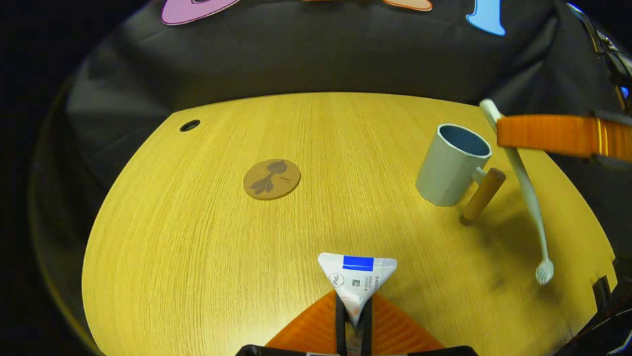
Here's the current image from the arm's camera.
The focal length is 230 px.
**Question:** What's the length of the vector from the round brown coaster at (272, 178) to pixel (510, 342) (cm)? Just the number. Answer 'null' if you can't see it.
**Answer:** 34.8

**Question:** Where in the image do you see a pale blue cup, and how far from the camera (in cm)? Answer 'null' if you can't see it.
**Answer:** (451, 163), 20.1 centimeters

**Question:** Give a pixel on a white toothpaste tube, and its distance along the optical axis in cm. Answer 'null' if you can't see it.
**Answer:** (357, 277), 11.6 centimeters

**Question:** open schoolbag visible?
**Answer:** no

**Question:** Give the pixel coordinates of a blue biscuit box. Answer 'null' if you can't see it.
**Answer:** null

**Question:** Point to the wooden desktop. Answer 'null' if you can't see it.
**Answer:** (192, 242)

